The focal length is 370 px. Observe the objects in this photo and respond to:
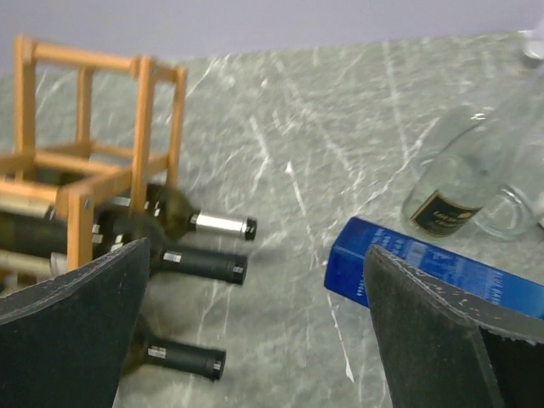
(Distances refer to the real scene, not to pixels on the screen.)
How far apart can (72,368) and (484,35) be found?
964mm

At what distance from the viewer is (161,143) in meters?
0.593

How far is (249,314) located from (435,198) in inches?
10.77

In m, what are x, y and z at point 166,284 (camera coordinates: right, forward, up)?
(-0.138, 0.478, -0.105)

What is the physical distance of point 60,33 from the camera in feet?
2.026

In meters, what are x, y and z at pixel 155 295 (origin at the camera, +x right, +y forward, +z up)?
(-0.150, 0.470, -0.117)

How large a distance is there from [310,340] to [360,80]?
487 mm

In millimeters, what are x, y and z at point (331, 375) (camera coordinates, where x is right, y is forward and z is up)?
(71, 435, -204)

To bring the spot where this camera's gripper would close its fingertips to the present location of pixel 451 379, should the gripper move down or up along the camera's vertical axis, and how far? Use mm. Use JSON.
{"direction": "down", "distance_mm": 19}

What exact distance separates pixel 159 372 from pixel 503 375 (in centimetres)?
43.6

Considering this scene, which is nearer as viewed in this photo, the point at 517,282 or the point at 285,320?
the point at 517,282

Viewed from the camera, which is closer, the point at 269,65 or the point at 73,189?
the point at 73,189

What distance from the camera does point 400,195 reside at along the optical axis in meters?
0.572

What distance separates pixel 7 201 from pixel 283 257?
0.322m

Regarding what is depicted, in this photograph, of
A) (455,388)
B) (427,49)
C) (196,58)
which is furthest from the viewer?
(427,49)

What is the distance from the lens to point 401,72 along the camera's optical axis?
0.718m

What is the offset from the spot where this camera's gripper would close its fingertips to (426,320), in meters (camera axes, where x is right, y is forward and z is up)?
(0.045, -0.059, -0.010)

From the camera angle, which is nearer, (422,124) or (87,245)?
(87,245)

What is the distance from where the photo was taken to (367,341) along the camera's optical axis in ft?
1.501

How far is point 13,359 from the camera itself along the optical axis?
0.071 m

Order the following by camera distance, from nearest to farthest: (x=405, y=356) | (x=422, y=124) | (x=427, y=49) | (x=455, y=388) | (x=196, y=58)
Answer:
(x=455, y=388) < (x=405, y=356) < (x=422, y=124) < (x=196, y=58) < (x=427, y=49)

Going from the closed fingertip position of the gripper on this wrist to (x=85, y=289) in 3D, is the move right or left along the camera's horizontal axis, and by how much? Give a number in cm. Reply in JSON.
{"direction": "left", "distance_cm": 4.4}

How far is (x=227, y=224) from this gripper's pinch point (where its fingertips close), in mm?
280

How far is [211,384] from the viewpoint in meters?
0.422

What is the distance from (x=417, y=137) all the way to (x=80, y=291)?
63.5 cm

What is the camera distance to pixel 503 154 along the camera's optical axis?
38.7 centimetres

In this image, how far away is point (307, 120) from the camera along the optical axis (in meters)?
0.639
